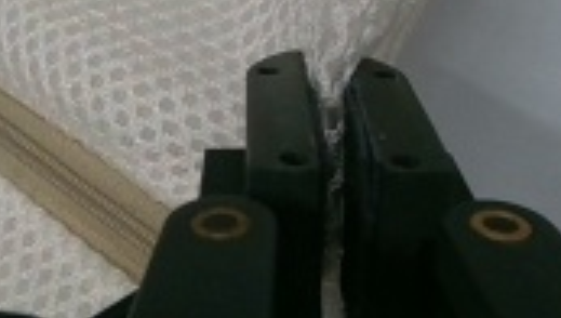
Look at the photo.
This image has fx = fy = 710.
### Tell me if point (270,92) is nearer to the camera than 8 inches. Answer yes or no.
yes

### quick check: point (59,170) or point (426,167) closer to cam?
point (426,167)

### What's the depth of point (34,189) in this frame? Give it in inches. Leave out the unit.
5.5

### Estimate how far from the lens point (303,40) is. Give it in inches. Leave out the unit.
4.5

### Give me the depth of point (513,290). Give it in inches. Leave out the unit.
2.5

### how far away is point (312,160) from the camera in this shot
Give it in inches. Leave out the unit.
3.2

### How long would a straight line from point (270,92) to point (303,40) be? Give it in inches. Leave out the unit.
0.9

